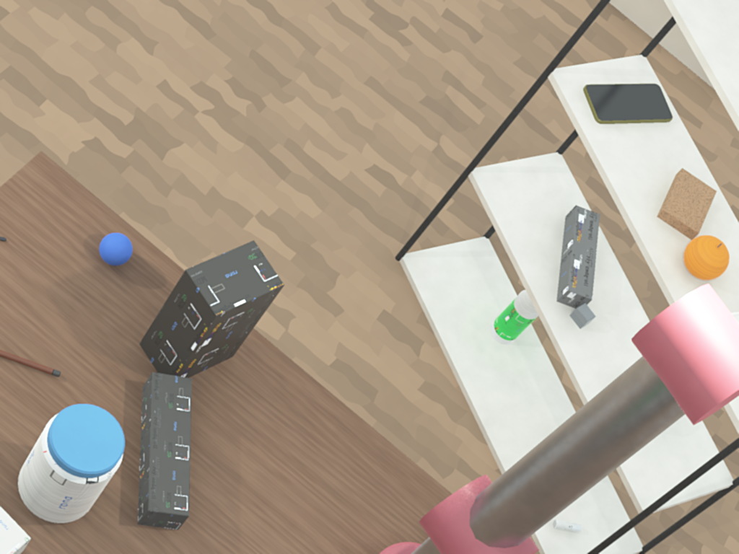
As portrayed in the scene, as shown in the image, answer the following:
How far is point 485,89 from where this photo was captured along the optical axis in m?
3.60

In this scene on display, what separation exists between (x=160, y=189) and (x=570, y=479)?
1.52 metres

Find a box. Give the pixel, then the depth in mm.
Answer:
(211, 311), 1985 mm

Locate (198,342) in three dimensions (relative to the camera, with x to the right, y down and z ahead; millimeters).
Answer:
(-195, 74, 2031)

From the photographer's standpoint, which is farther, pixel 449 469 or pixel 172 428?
pixel 449 469

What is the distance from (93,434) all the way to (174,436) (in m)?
0.16

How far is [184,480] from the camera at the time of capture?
6.637 feet

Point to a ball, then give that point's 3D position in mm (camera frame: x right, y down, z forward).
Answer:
[115,249], at (-304, -33, 2147)

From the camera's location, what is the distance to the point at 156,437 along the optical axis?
2.04 m

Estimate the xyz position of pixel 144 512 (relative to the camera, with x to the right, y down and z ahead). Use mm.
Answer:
(-251, 263, 1998)

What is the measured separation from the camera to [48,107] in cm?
315.2

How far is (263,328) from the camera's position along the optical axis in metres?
3.10

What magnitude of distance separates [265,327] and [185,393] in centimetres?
102.3

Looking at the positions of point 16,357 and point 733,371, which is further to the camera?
point 16,357

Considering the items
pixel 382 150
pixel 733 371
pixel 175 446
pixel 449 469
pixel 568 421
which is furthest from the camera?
pixel 382 150

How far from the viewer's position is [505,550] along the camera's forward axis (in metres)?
1.90

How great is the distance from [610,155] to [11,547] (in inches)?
49.32

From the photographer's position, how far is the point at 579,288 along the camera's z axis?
2963 millimetres

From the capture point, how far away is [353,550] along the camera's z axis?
211.3 cm
